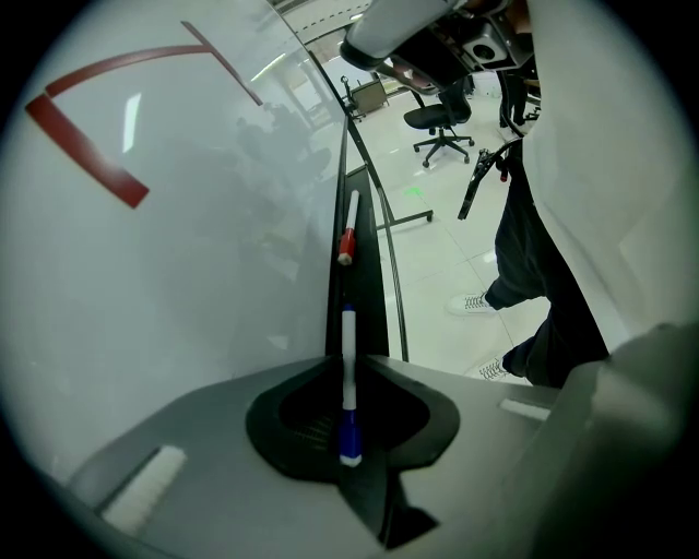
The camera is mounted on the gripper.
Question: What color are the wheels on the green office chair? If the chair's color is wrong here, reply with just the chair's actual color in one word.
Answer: Black

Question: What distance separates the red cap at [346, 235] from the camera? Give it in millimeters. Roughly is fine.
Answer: Looks like 169 mm.

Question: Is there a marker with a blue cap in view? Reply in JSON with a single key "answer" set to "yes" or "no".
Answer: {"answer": "yes"}

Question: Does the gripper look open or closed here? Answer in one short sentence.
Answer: I can't tell for sure from this photo whether the gripper is open or closed.

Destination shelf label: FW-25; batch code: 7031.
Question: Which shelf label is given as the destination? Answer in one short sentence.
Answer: The destination shelf label is FW-25.

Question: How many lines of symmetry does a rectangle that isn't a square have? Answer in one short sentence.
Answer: A rectangle that isn't a square has two lines of symmetry.

